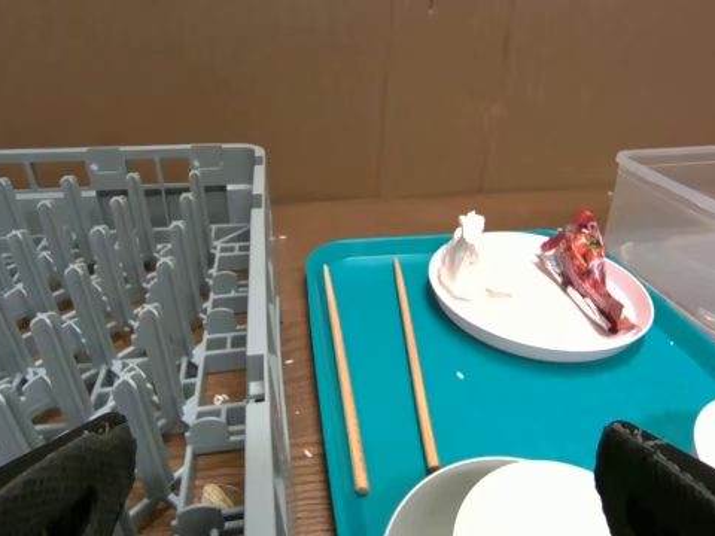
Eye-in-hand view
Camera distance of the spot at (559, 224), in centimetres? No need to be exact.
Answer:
58 centimetres.
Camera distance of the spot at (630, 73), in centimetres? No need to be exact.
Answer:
61 centimetres.
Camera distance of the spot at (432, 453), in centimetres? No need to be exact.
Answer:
28 centimetres.
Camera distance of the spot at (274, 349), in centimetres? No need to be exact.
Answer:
29 centimetres.
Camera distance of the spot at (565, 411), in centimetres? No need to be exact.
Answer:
32 centimetres.
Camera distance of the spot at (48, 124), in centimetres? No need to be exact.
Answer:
53 centimetres.
